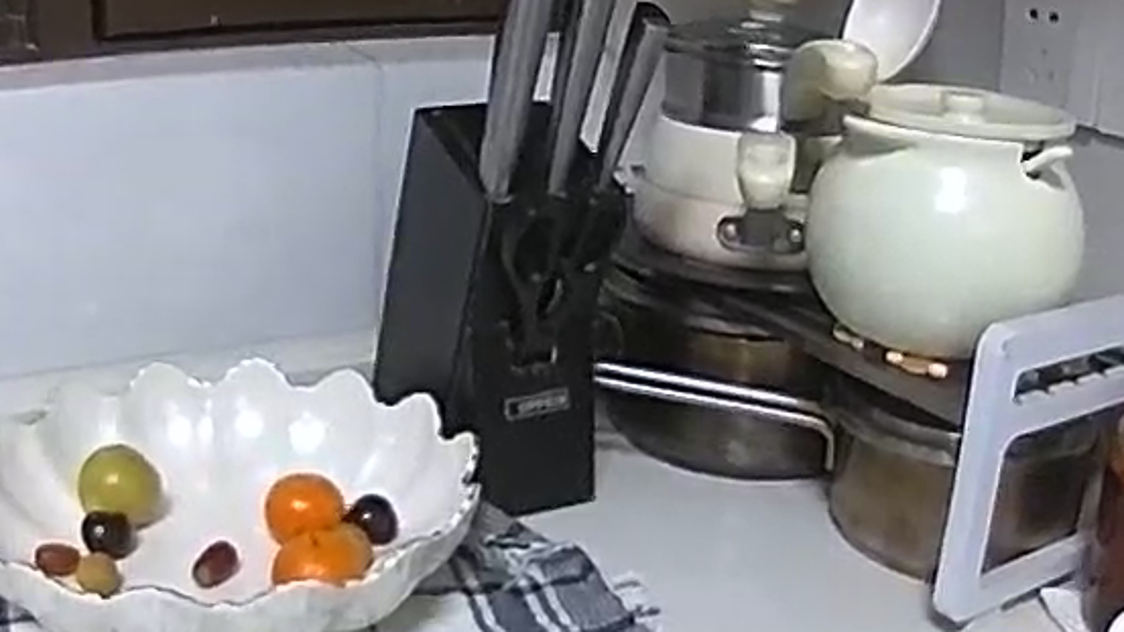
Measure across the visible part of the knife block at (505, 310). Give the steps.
Real size: about 13.3 cm
Endpoints: (384, 296), (594, 321)
Size in the image = sqrt((594 - 384)^2 + (321 - 296)^2) = 211 px
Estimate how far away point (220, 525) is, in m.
0.711
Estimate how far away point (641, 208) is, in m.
0.796
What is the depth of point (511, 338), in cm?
71.3
